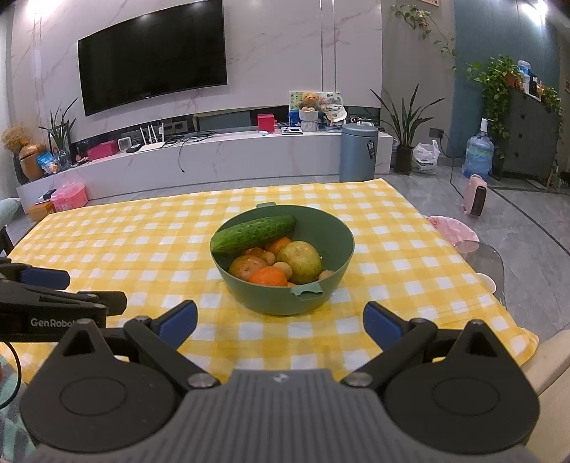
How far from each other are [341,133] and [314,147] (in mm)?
233

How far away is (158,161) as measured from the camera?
5.644 feet

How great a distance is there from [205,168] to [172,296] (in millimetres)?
1581

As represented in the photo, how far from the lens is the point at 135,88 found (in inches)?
60.59

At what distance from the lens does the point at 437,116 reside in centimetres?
192.1

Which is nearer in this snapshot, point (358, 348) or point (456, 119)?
point (358, 348)

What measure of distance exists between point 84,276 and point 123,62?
187.3 cm

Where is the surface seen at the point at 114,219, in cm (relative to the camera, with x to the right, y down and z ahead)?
(-43.9, -5.7, 60.7)

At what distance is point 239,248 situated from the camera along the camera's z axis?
356 mm

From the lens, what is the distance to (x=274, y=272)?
31.1cm

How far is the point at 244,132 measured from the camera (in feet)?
6.158

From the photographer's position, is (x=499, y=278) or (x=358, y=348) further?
(x=499, y=278)

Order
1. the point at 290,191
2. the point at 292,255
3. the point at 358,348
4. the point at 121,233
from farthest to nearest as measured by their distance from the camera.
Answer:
the point at 290,191
the point at 121,233
the point at 292,255
the point at 358,348

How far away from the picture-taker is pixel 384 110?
189.4cm

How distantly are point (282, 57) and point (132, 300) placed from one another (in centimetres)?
191.1

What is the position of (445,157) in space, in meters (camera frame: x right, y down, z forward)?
(1.576, -0.797, 2.124)

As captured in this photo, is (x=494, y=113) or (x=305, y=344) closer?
(x=305, y=344)

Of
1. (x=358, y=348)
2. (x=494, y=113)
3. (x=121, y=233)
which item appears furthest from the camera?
(x=494, y=113)

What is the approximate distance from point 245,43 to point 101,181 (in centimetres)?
152.2

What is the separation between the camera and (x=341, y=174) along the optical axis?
178.7 centimetres

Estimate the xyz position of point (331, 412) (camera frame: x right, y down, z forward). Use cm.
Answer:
(0.9, 3.1, 4.1)

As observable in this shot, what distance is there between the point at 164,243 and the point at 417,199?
1592mm

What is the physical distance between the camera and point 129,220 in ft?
1.966
